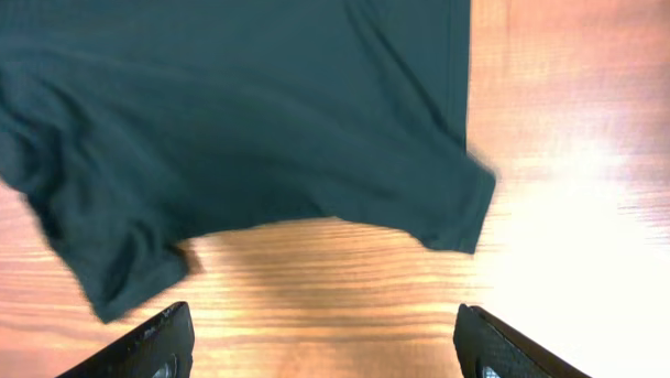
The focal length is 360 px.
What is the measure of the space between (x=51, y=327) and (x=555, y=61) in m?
0.67

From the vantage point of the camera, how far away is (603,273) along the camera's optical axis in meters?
0.36

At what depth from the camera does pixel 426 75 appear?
352mm

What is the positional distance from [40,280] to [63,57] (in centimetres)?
28.2

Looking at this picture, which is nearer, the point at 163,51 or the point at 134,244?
the point at 163,51

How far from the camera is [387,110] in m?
0.36

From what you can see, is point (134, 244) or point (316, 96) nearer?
point (316, 96)

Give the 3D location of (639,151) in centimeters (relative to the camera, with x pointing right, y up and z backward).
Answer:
(28.7, 3.5, -33.5)

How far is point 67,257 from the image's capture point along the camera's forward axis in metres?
0.44

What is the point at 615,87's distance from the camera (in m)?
0.33

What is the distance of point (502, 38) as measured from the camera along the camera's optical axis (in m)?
0.34

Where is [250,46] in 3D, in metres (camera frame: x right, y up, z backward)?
(-0.089, 0.149, -0.372)

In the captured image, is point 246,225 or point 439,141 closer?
point 439,141

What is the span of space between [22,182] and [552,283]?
617 millimetres

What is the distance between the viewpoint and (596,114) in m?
0.34

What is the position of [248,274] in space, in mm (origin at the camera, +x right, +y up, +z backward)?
(-100, -99, -411)

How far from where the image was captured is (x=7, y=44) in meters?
0.41

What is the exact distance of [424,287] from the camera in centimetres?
38.3

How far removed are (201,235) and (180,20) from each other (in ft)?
0.78

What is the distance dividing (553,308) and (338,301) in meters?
0.23

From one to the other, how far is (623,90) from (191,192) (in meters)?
0.45
